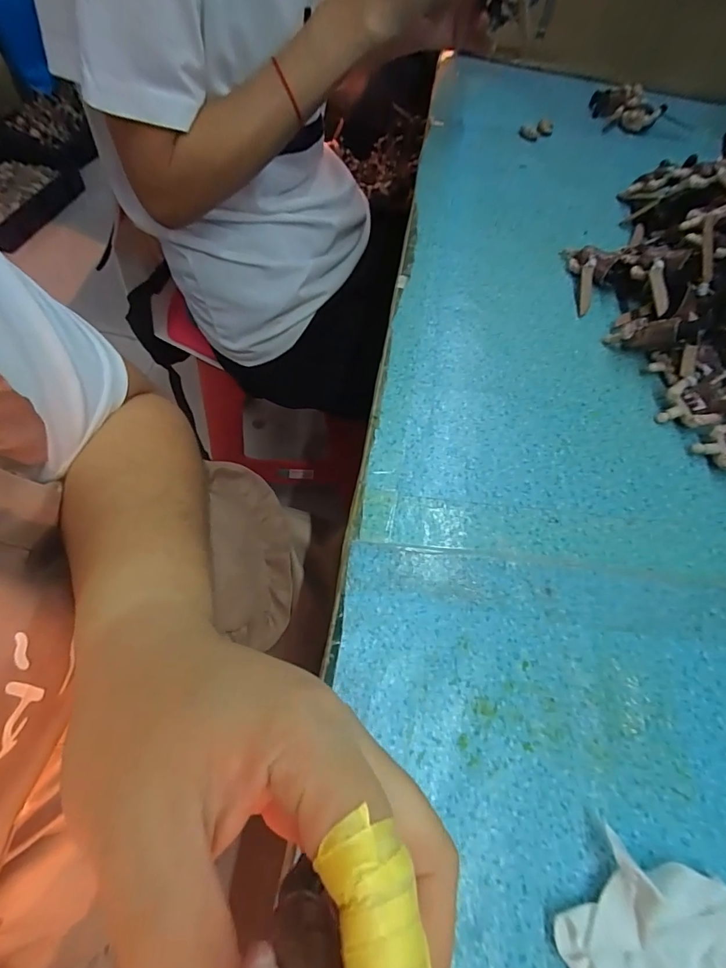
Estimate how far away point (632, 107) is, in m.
0.485
